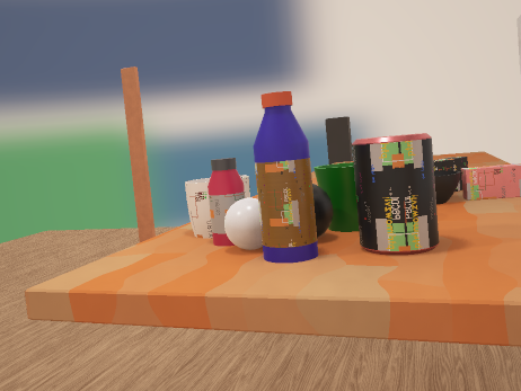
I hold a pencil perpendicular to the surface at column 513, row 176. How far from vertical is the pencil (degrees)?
90 deg

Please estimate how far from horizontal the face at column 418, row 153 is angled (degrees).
90 deg

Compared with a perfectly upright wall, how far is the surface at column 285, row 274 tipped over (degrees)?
90 deg

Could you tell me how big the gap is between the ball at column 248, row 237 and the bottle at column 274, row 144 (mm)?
6 millimeters

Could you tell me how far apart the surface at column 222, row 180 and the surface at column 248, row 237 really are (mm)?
84 millimeters

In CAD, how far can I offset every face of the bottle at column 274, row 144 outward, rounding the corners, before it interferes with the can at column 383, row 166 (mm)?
42 millimeters

